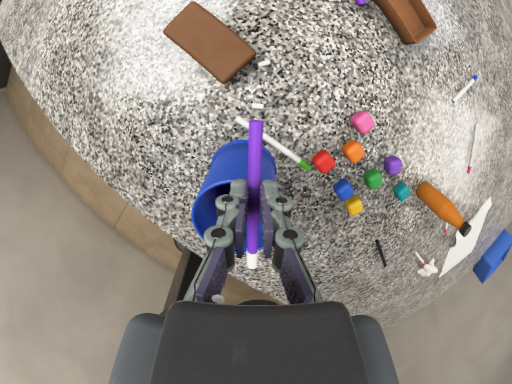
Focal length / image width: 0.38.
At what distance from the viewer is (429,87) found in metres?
0.228

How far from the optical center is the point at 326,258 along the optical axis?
1.407 ft

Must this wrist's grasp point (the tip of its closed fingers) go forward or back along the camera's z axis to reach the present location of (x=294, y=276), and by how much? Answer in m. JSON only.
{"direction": "back", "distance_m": 0.065}

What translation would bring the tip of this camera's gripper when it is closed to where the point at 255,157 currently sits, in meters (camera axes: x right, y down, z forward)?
(0.001, -0.032, -0.009)

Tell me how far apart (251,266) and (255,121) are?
13.6cm

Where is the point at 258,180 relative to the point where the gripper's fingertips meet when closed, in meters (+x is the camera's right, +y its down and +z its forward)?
(0.003, -0.017, 0.001)

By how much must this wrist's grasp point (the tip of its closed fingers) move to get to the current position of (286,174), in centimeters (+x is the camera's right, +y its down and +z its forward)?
(5.2, -3.8, 18.1)

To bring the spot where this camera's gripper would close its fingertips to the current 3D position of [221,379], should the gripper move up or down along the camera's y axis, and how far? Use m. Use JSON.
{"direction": "down", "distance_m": 0.016}

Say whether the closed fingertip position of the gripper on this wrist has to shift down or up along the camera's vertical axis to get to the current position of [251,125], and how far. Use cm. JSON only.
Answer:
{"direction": "up", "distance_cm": 5.1}

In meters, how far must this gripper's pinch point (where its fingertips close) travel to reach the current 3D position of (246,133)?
0.176

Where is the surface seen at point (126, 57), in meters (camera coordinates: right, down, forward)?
(-0.208, -0.216, 0.212)

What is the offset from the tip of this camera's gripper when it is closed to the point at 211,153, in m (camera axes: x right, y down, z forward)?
(-0.069, -0.070, 0.162)

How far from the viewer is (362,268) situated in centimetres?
46.1

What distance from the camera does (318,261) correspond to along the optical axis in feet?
1.421

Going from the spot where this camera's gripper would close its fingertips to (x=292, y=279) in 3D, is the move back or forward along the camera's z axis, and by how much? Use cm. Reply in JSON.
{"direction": "back", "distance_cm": 6.2}

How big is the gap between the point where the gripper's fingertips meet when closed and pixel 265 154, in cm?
16.3

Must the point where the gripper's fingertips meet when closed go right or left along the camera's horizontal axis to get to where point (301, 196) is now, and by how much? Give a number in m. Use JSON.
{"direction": "right", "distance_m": 0.082}

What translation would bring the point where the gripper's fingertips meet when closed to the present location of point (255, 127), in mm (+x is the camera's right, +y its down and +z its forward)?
(1, -50, -19)
